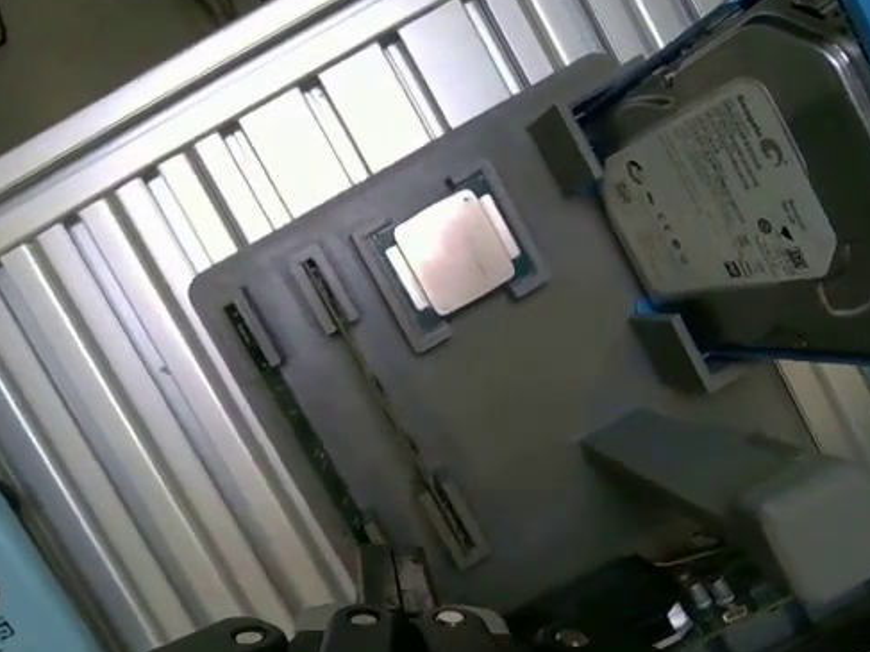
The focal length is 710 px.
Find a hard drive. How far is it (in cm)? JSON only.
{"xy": [742, 188], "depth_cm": 20.6}
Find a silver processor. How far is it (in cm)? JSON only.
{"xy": [454, 250], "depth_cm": 28.8}
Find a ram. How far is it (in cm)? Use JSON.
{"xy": [304, 438], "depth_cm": 29.9}
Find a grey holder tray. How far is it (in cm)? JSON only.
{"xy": [536, 401], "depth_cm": 30.5}
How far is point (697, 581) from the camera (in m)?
0.248
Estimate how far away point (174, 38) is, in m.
1.117
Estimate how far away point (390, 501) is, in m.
0.307
